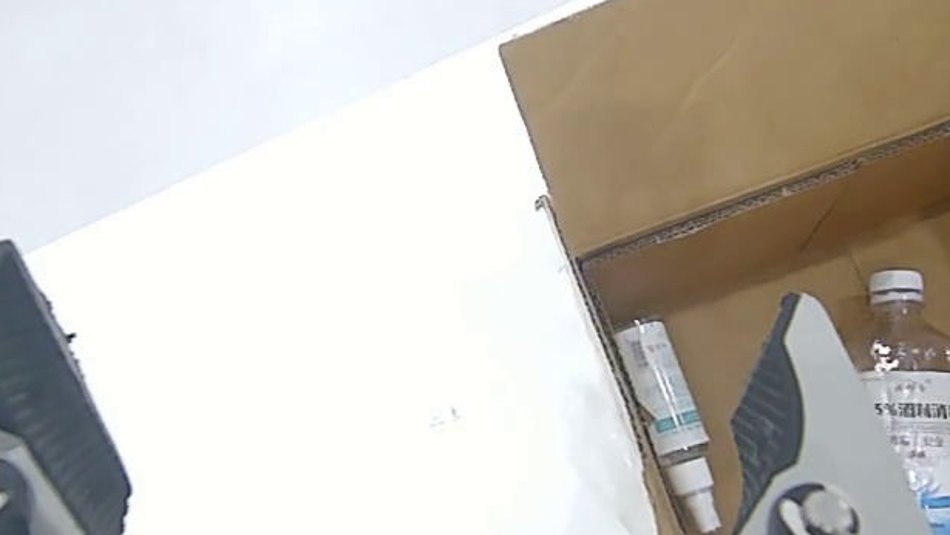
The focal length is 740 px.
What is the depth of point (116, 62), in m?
1.52
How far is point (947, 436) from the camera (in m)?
0.40
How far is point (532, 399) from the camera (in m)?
0.53
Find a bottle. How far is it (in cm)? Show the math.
Position in the image: (651, 362)
Endpoints: (636, 320), (714, 532)
Size in pixels = sqrt((714 - 636)^2 + (532 - 320)^2) = 226 px
Actual size: about 13.9 cm
Depth = focal length * actual size / size in pixels = 740 * 13.9 / 226 = 45.5 cm
